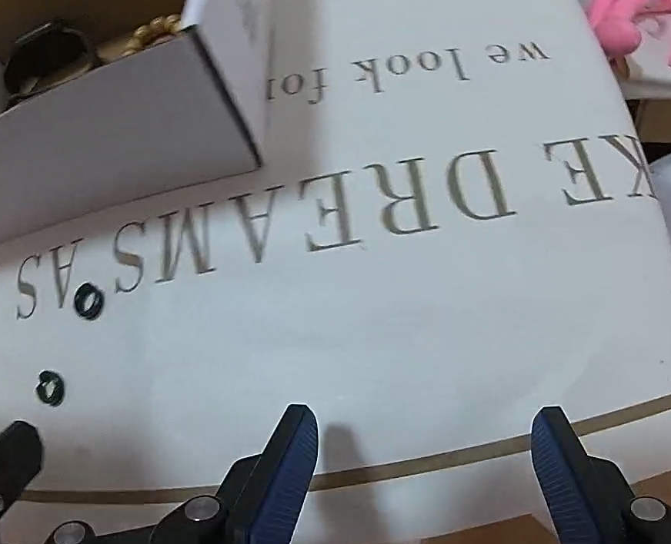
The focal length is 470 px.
Which is further off, the spot at pixel (553, 477) or the spot at pixel (389, 525)?
=> The spot at pixel (389, 525)
Is the spot at pixel (311, 509) or is the spot at pixel (55, 26) the farther one from the camera?
=> The spot at pixel (55, 26)
Please tell me the depth of the spot at pixel (412, 108) as seen from the camera.
=> ~7in
Looking at this photo, what's the depth of the spot at pixel (158, 198)?
=> ~7in
Estimate the distance between the camera and the spot at pixel (524, 272).
=> ~6in
What's the distance between the spot at pixel (55, 26) and the spot at pixel (158, 198)?
=> ~5in
need distance the spot at pixel (524, 272) to the spot at pixel (389, 525)
=> ~4in
